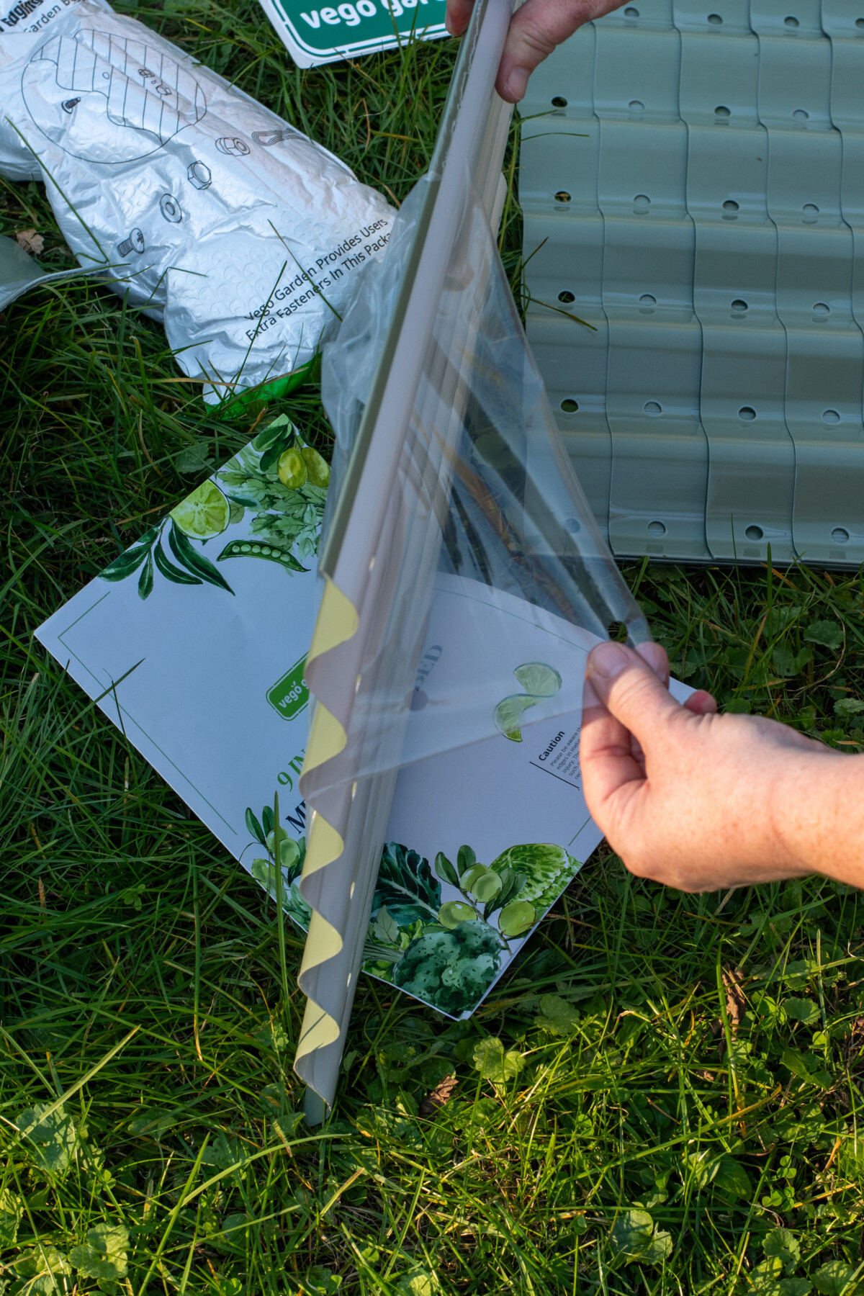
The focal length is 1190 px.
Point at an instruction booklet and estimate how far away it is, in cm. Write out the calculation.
Position in the image: (249, 718)
Opposite edges: (135, 547), (549, 905)
Size in the image = sqrt((549 - 135)**2 + (905 - 547)**2) = 547 px
Actual size ~ 26.7 cm
Distance = focal length * actual size / size in the image = 1190 * 26.7 / 547 = 58.1 cm
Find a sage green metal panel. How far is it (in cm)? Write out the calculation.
Position in the image: (649, 291)
Opposite edges: (641, 8), (661, 552)
Size in the image = sqrt((661 - 641)**2 + (552 - 8)**2) = 544 px
Actual size ~ 30.4 cm
Distance = focal length * actual size / size in the image = 1190 * 30.4 / 544 = 66.5 cm
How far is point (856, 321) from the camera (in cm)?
66.5
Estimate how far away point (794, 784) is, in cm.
39.4
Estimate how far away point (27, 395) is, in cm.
63.0
